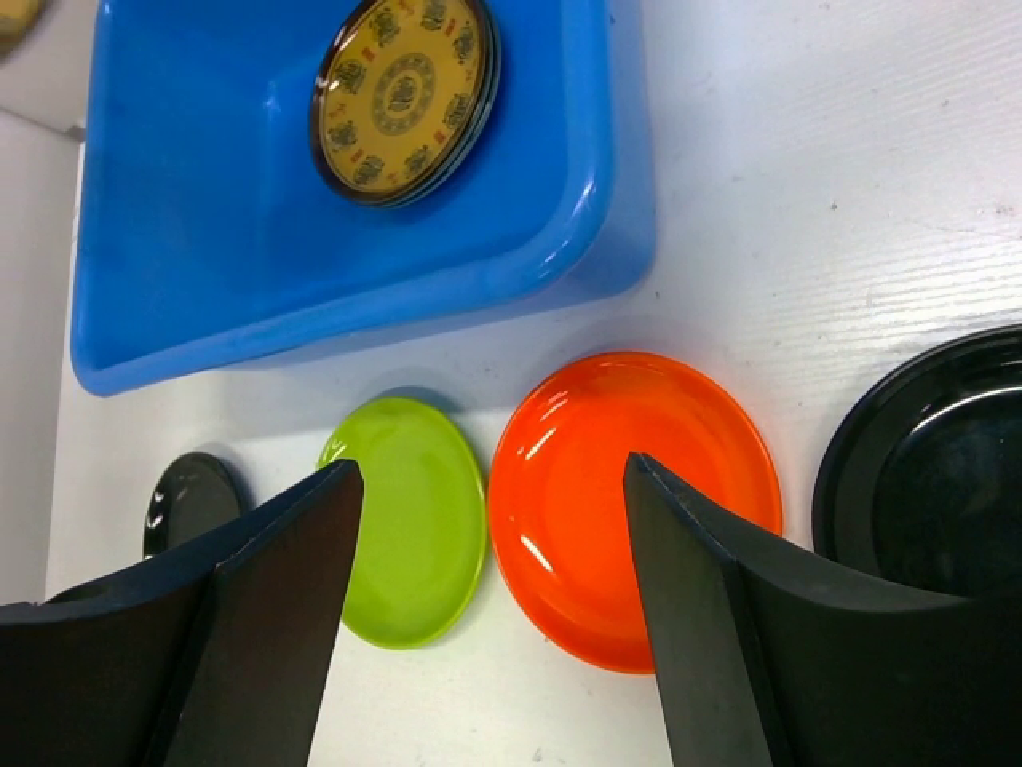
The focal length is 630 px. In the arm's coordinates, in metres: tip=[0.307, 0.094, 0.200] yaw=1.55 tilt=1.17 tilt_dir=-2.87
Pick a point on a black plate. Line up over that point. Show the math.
Black plate: at (917, 504)
Going straight down, the gripper lands at: (722, 492)
Gap right in the picture ≈ 0.076 m
Gap up in the picture ≈ -0.008 m
Picture right, in the arm's axes = (cos(yaw), sin(yaw)) = (cos(1.55), sin(1.55)) = (0.021, 1.000)
Picture up, in the arm's axes = (-sin(yaw), cos(yaw)) = (-1.000, 0.021)
Move = gap right · picture right + gap up · picture up = 0.076 · (0.021, 1.000) + (-0.008) · (-1.000, 0.021) = (0.010, 0.076) m
Target = tip + move = (0.307, 0.094) + (0.010, 0.076) = (0.317, 0.170) m
Distance to move = √(0.010² + 0.076²) = 0.077 m
Lined up before the move (within 0.02 m)? 0.077 ≥ 0.02, so no
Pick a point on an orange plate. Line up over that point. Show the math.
Orange plate: at (612, 406)
Going straight down, the gripper lands at: (722, 492)
Gap right in the picture ≈ -0.048 m
Gap up in the picture ≈ 0.043 m
Picture right, in the arm's axes = (cos(yaw), sin(yaw)) = (cos(1.55), sin(1.55)) = (0.021, 1.000)
Picture up, in the arm's axes = (-sin(yaw), cos(yaw)) = (-1.000, 0.021)
Move = gap right · picture right + gap up · picture up = -0.048 · (0.021, 1.000) + 0.043 · (-1.000, 0.021) = (-0.044, -0.047) m
Target = tip + move = (0.307, 0.094) + (-0.044, -0.047) = (0.263, 0.047) m
Distance to move = √((-0.044)² + (-0.047)²) = 0.064 m
Lined up before the move (within 0.02 m)? 0.064 ≥ 0.02, so no
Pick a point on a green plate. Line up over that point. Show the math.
Green plate: at (420, 555)
Going straight down, the gripper lands at: (722, 492)
Gap right in the picture ≈ -0.183 m
Gap up in the picture ≈ -0.031 m
Picture right, in the arm's axes = (cos(yaw), sin(yaw)) = (cos(1.55), sin(1.55)) = (0.021, 1.000)
Picture up, in the arm's axes = (-sin(yaw), cos(yaw)) = (-1.000, 0.021)
Move = gap right · picture right + gap up · picture up = -0.183 · (0.021, 1.000) + (-0.031) · (-1.000, 0.021) = (0.027, -0.184) m
Target = tip + move = (0.307, 0.094) + (0.027, -0.184) = (0.334, -0.090) m
Distance to move = √(0.027² + (-0.184)²) = 0.186 m
Lined up before the move (within 0.02 m)? 0.186 ≥ 0.02, so no
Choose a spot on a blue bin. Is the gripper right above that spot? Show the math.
Blue bin: at (221, 256)
Going straight down, the gripper lands at: (722, 492)
Gap right in the picture ≈ -0.352 m
Gap up in the picture ≈ 0.190 m
Picture right, in the arm's axes = (cos(yaw), sin(yaw)) = (cos(1.55), sin(1.55)) = (0.021, 1.000)
Picture up, in the arm's axes = (-sin(yaw), cos(yaw)) = (-1.000, 0.021)
Move = gap right · picture right + gap up · picture up = -0.352 · (0.021, 1.000) + 0.190 · (-1.000, 0.021) = (-0.197, -0.348) m
Target = tip + move = (0.307, 0.094) + (-0.197, -0.348) = (0.110, -0.254) m
Distance to move = √((-0.197)² + (-0.348)²) = 0.400 m
Lined up (within 0.02 m)? 0.400 ≥ 0.02, so no
